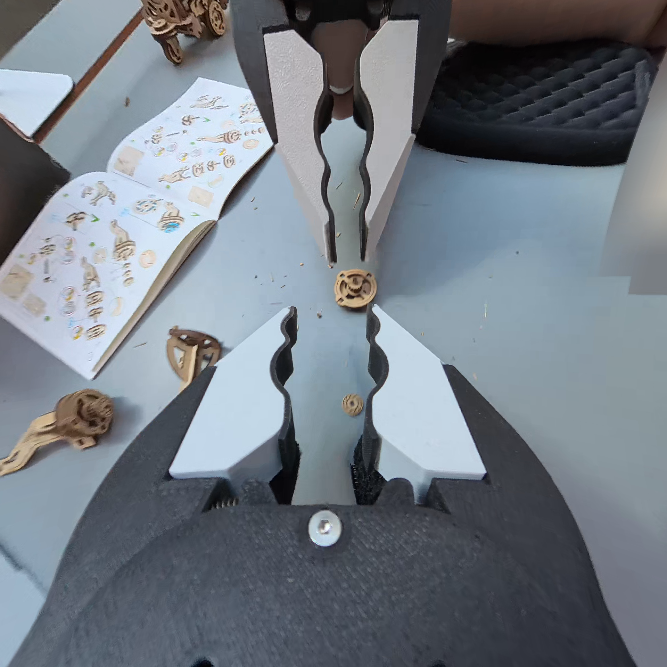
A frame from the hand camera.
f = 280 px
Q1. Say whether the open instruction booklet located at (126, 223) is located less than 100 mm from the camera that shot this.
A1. no

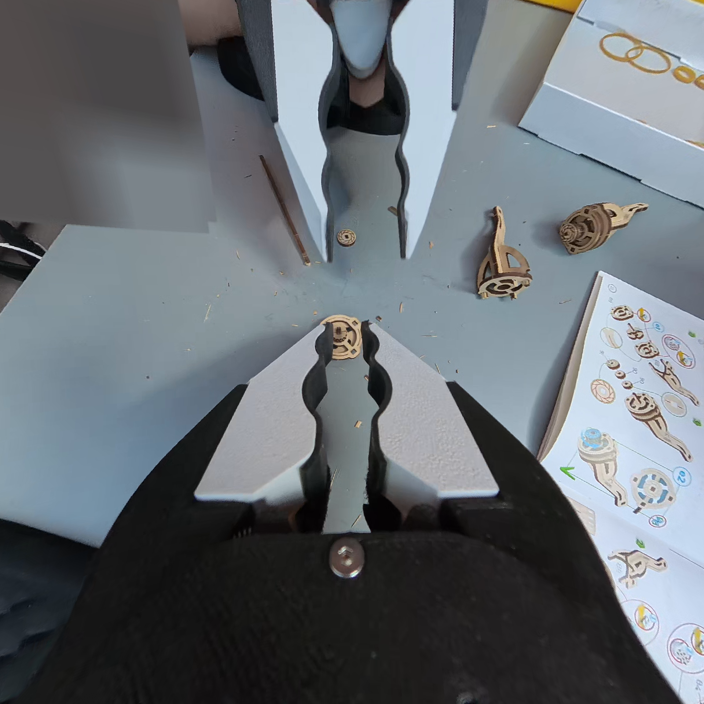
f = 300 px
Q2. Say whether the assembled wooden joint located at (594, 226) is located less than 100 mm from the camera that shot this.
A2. no

